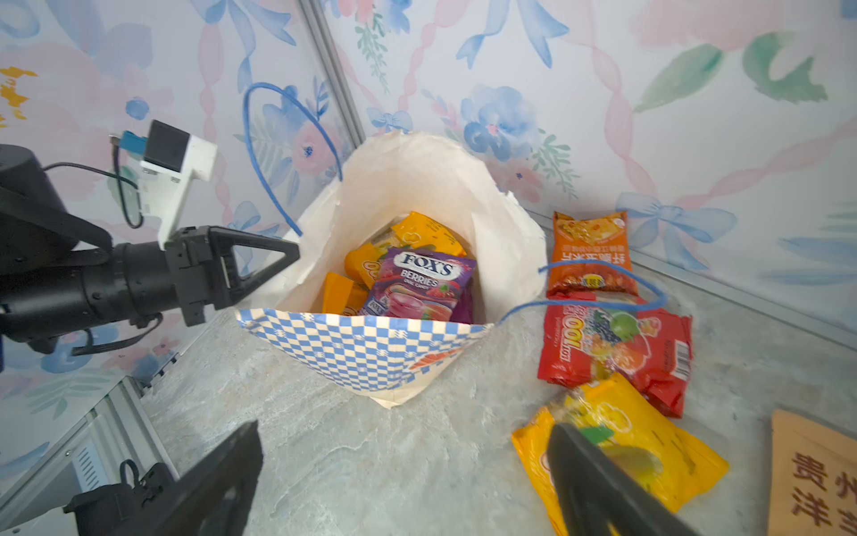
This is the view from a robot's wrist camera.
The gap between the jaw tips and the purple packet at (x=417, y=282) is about 333 millimetres.
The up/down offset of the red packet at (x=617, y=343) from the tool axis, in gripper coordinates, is 180 millimetres down.
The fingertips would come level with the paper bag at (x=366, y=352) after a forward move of 187 millimetres.
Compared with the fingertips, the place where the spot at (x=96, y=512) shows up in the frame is lower.
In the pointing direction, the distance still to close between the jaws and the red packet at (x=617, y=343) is 263 millimetres.
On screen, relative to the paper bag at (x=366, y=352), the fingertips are lower.
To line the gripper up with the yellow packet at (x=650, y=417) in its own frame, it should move 279 millimetres to the right and 213 millimetres down.
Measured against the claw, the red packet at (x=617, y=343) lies right.
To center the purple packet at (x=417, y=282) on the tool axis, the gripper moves 7 millimetres to the right and 120 millimetres down.
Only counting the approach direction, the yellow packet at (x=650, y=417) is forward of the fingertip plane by 181 millimetres.
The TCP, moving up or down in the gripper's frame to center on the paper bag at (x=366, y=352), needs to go 131 millimetres down.
